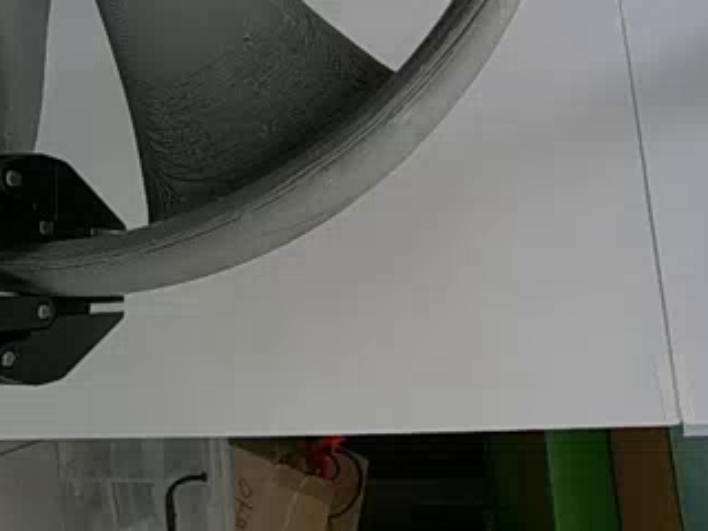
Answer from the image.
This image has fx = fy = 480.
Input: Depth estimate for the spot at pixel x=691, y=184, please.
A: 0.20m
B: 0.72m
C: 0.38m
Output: C
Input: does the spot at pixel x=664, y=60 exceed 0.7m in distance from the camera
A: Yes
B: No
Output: B
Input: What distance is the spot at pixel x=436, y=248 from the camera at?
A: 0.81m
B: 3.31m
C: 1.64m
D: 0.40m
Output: D
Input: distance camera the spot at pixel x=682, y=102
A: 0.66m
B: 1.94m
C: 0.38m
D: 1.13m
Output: C
